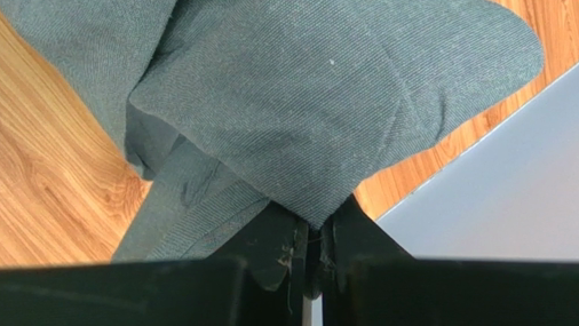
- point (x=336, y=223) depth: 4.1 in.
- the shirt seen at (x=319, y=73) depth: 4.4 in.
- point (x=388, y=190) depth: 17.4 in.
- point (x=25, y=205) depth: 11.8 in.
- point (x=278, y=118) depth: 4.4 in.
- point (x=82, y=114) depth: 11.7 in.
